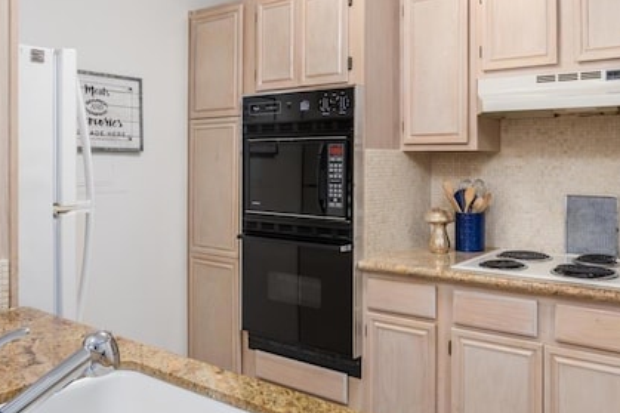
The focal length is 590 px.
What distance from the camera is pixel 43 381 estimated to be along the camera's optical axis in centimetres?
79

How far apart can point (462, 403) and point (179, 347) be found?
171 cm

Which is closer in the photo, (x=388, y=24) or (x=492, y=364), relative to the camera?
(x=492, y=364)

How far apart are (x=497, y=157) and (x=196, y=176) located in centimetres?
163

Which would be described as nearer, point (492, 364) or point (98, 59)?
point (492, 364)

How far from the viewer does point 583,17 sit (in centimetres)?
226

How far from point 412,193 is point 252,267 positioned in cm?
89

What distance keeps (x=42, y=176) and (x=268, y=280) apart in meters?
1.21

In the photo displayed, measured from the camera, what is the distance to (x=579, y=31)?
7.46 ft

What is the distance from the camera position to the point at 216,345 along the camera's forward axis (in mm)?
3244

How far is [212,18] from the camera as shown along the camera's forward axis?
10.5 feet

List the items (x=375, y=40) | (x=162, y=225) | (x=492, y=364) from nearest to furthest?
1. (x=492, y=364)
2. (x=375, y=40)
3. (x=162, y=225)

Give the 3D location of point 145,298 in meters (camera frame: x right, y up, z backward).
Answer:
(-0.86, -0.49, -3.20)

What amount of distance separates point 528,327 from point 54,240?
1.73 meters

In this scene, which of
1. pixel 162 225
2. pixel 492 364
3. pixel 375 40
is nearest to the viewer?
pixel 492 364

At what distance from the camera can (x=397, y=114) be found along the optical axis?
9.24 ft

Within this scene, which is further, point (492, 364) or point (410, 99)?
point (410, 99)

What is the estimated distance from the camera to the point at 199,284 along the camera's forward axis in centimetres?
333

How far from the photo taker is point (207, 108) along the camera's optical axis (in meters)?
3.24

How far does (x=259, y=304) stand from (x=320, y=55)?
1262 millimetres

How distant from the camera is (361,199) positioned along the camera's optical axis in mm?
2624

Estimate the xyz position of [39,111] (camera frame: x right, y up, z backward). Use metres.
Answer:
(-0.91, 0.32, -2.05)

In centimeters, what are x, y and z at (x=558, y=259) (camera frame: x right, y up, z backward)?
(112, -24, -257)
